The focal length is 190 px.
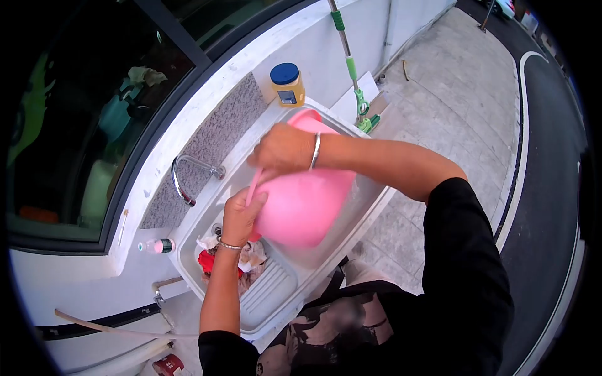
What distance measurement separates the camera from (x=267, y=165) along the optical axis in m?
0.28

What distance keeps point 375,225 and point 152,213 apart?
133.8 centimetres

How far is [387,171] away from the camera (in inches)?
9.72

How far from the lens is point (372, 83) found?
119.1 centimetres

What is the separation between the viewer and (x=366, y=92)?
1.21 m

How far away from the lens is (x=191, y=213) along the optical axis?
0.66 metres

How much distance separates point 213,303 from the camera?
0.937ft

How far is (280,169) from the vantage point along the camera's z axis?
0.28 m

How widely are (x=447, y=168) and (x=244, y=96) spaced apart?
55.4cm

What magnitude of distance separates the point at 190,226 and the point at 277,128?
23.37 inches

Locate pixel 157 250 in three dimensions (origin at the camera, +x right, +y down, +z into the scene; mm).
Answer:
(-541, 203, 558)

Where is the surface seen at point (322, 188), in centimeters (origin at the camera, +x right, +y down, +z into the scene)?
(4.5, -1.6, 38.8)

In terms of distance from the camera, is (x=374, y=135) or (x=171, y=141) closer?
(x=171, y=141)

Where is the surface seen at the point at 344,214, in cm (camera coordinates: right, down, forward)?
(16.6, 6.8, 72.0)

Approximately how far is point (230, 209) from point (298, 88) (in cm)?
46.9

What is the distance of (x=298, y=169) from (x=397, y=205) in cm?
135.2

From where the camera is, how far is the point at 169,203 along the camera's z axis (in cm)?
53.2

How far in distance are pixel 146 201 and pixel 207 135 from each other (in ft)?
1.01

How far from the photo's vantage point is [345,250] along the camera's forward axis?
0.55 m
